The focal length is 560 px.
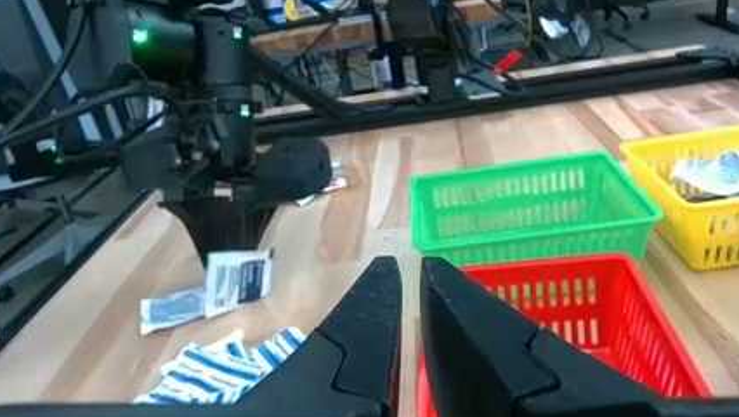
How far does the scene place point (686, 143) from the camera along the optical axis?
431 mm

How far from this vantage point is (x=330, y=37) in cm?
170.5

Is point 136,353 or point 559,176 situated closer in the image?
point 136,353

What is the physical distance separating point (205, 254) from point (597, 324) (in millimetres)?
286

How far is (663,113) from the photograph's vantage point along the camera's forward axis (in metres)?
0.631

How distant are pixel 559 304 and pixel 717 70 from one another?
0.565 m

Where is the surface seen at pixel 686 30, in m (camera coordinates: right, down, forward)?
(2.260, -1.270, 3.974)

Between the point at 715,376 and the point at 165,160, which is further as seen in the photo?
the point at 165,160

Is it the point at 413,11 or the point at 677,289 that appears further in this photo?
the point at 413,11

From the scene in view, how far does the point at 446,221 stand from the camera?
1.469 ft

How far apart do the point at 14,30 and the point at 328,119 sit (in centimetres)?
156.6

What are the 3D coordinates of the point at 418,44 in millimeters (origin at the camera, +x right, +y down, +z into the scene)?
(62, -205, 700)

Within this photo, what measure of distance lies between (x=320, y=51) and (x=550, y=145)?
1.246 m

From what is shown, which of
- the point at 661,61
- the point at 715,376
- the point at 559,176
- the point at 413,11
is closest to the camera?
the point at 715,376

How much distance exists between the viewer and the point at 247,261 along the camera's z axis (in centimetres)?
43.6

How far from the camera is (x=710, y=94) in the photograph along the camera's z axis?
66.0 centimetres

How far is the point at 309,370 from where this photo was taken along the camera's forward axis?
0.213ft

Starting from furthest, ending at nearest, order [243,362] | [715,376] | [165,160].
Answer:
[165,160]
[243,362]
[715,376]

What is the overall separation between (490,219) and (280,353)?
19.8cm

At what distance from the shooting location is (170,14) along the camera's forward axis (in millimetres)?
376

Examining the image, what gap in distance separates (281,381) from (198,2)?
381 millimetres

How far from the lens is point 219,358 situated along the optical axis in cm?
34.2

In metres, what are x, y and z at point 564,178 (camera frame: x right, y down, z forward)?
(0.152, -0.024, 0.438)
